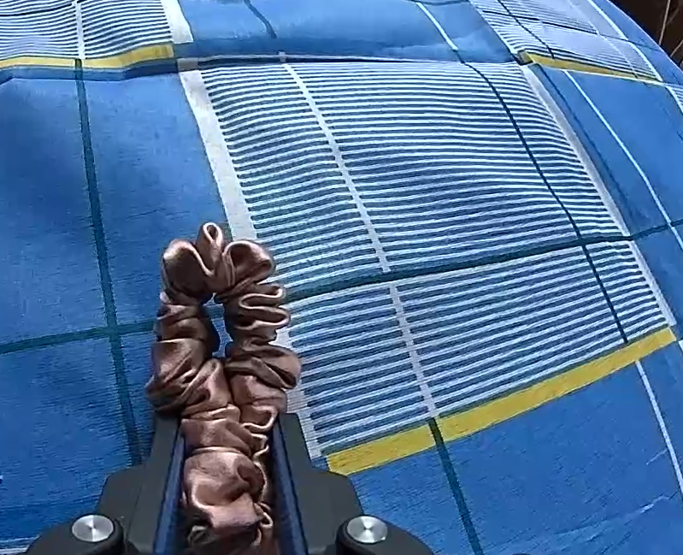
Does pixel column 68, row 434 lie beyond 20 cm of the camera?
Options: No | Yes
No

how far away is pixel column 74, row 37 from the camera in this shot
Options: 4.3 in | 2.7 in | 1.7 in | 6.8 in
6.8 in

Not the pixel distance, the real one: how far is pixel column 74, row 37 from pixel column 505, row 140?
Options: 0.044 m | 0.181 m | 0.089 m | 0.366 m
0.181 m

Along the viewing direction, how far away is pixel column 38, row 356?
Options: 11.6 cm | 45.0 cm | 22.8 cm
11.6 cm

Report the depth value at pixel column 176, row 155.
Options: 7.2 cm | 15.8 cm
15.8 cm

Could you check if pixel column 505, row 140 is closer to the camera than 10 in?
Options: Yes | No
Yes

